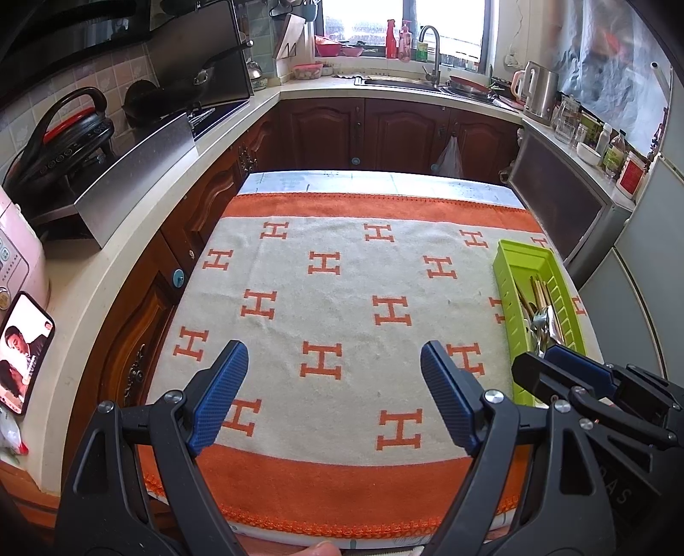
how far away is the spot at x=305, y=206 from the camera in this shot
It's about 480 mm away.
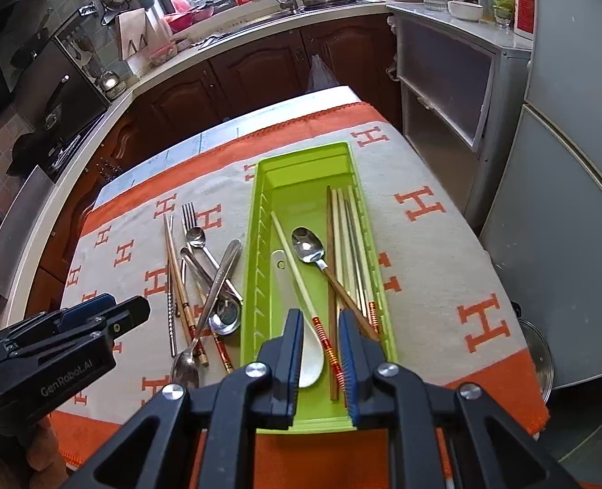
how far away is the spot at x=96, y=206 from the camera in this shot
It's about 534 mm away.
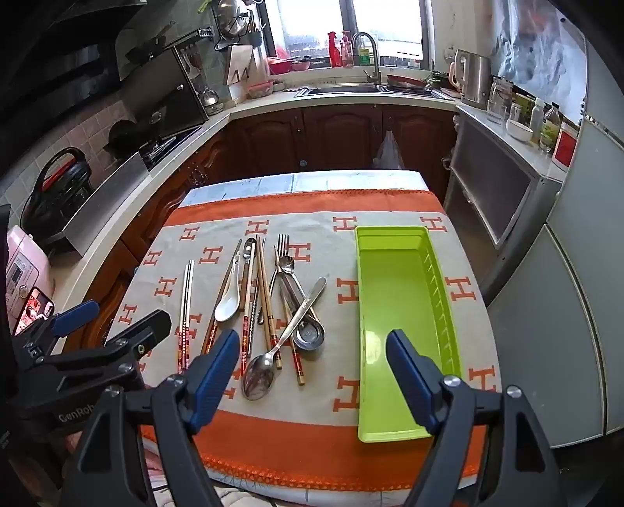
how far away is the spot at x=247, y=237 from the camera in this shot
It's about 453 mm away.
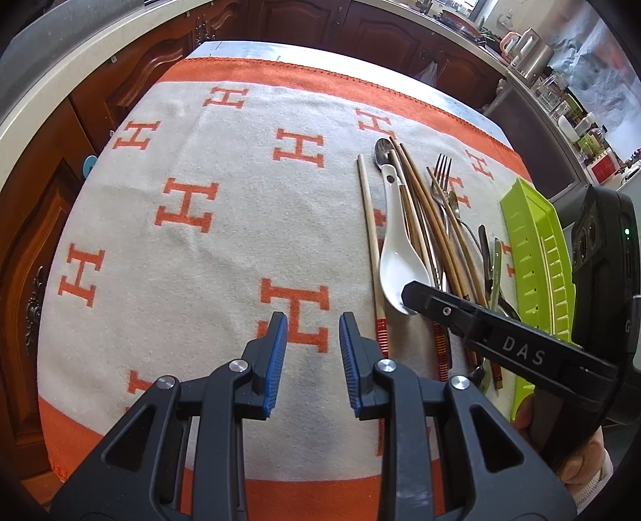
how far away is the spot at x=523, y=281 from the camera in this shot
It's about 203 mm away.
